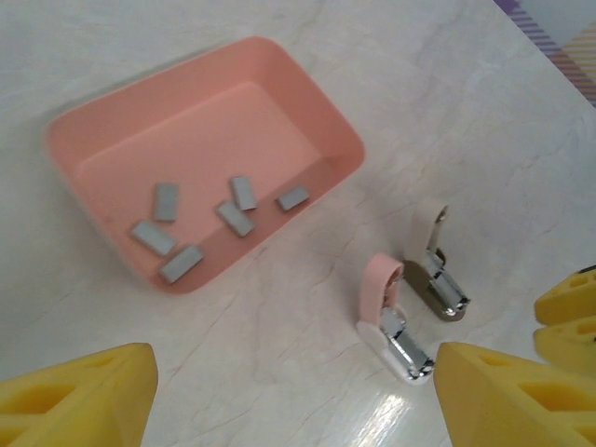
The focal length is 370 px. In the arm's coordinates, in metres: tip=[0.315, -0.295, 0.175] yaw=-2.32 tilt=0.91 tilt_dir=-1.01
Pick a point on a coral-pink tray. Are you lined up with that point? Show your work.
Coral-pink tray: at (345, 130)
Spot straight below the gripper: (217, 375)
Gap right in the image ≈ 0.078 m
Gap up in the image ≈ 0.172 m
Image right, in the arm's axes = (cos(yaw), sin(yaw)) = (cos(-2.32), sin(-2.32)) = (-0.681, -0.732)
Image up, in the arm's axes = (-sin(yaw), cos(yaw)) = (0.732, -0.681)
Move = gap right * image right + gap up * image up = 0.078 * (-0.681, -0.732) + 0.172 * (0.732, -0.681) = (0.073, -0.174) m
Target = tip + move = (0.315, -0.295) + (0.073, -0.174) = (0.388, -0.469) m
Distance to move = sqrt(0.073^2 + (-0.174)^2) = 0.189 m
Lined up (within 0.02 m)? 0.189 >= 0.02, so no
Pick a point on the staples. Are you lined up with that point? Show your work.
Staples: at (235, 219)
Spot straight below the gripper: (217, 375)
Gap right in the image ≈ 0.004 m
Gap up in the image ≈ 0.103 m
Image right, in the arm's axes = (cos(yaw), sin(yaw)) = (cos(-2.32), sin(-2.32)) = (-0.681, -0.732)
Image up, in the arm's axes = (-sin(yaw), cos(yaw)) = (0.732, -0.681)
Move = gap right * image right + gap up * image up = 0.004 * (-0.681, -0.732) + 0.103 * (0.732, -0.681) = (0.073, -0.073) m
Target = tip + move = (0.315, -0.295) + (0.073, -0.073) = (0.388, -0.368) m
Distance to move = sqrt(0.073^2 + (-0.073)^2) = 0.103 m
Lined up (within 0.02 m)? 0.103 >= 0.02, so no
